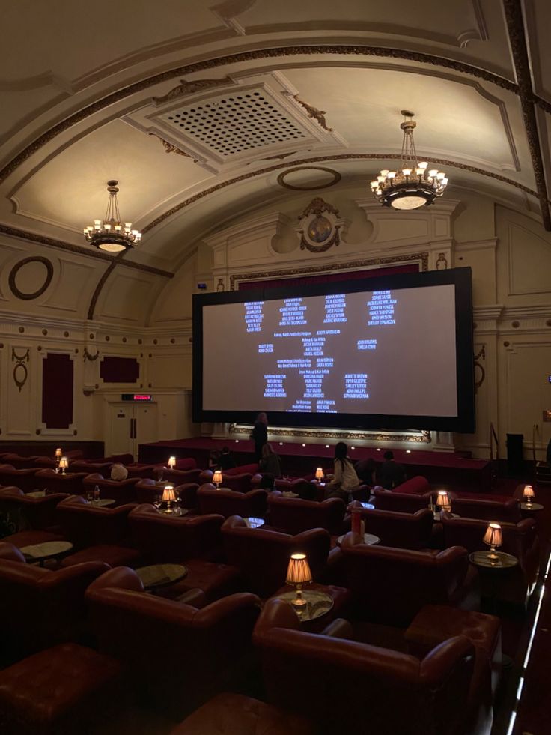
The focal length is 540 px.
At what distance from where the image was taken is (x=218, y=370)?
37.7 ft

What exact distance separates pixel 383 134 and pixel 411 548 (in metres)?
6.37

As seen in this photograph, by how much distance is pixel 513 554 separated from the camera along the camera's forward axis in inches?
145

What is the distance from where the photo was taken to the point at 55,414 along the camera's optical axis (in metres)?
11.0

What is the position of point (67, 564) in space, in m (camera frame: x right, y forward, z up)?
(-1.40, 3.65, -1.33)

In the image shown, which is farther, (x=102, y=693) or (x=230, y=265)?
(x=230, y=265)

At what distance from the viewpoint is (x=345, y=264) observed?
34.8ft

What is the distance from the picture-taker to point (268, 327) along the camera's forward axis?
11.0m

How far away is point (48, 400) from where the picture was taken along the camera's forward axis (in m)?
10.9

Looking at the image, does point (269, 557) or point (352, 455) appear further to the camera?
point (352, 455)

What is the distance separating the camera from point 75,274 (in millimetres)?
10953

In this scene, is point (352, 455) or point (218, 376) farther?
point (218, 376)

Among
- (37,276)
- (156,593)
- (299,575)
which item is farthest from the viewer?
(37,276)

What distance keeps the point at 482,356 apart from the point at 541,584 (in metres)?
5.85

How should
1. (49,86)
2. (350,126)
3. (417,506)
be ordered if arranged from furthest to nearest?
(350,126) → (49,86) → (417,506)

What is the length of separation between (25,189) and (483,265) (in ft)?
25.4

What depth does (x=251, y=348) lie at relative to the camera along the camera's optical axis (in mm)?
11180

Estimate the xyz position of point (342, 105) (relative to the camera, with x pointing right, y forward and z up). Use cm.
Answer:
(90, 727, 352)

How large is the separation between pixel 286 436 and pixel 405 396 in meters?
2.66

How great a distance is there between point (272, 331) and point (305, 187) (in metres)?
2.94

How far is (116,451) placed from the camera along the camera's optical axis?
1160cm

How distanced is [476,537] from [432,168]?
720 cm

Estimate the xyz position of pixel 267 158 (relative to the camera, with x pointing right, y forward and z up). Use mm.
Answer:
(-133, 9203, 3546)
